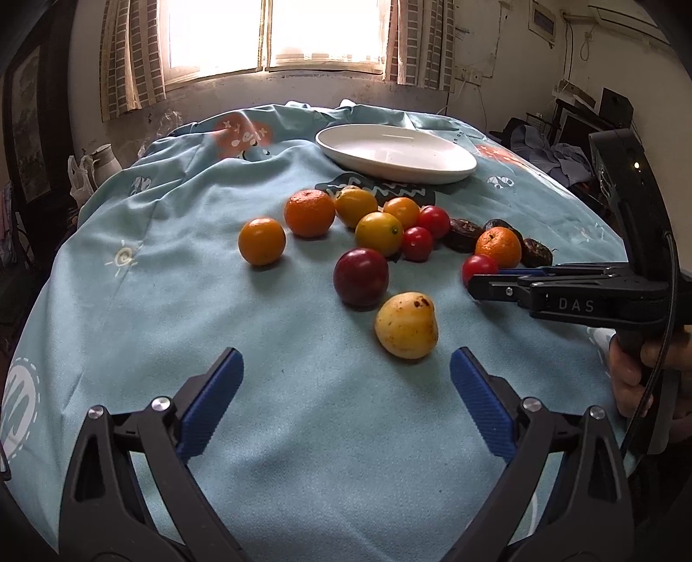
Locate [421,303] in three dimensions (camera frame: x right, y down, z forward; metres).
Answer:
(0.042, 0.016, 0.143)

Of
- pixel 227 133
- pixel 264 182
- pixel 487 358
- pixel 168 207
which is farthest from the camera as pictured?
pixel 227 133

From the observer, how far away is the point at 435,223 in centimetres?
22.1

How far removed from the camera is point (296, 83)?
951 millimetres

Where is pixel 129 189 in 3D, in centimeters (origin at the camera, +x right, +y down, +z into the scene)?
(-32.4, -12.6, 28.3)

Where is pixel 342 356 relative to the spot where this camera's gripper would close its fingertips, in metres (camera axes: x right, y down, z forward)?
(-0.002, 0.014, 0.021)

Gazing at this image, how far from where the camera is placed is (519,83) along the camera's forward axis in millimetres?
1003

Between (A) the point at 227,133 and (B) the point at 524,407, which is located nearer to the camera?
(B) the point at 524,407

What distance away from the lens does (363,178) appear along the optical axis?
0.305m

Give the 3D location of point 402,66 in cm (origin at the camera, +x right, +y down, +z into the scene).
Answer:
(22.4, -83.3, 80.7)

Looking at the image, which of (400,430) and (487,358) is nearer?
(400,430)

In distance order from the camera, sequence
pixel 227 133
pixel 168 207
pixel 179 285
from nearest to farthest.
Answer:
pixel 179 285 < pixel 168 207 < pixel 227 133

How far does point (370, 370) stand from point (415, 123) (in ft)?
1.925

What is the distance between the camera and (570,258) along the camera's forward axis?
0.739 feet

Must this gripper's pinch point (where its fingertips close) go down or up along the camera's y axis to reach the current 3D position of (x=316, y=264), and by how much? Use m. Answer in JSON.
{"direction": "up", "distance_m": 0.042}

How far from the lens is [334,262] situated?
0.213 metres

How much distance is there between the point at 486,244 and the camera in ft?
0.678

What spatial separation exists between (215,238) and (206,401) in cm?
18.5

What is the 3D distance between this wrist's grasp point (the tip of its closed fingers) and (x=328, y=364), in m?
0.026

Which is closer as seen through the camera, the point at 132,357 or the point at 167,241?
the point at 132,357

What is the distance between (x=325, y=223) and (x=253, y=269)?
2.87 inches

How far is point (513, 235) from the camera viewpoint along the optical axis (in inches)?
7.88

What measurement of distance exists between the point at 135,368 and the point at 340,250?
186mm

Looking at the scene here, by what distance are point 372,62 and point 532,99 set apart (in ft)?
3.371

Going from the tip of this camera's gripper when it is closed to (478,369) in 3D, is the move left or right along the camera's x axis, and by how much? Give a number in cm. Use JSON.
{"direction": "right", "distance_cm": 5.1}

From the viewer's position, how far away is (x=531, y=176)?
0.417 meters

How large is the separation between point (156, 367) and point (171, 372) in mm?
13
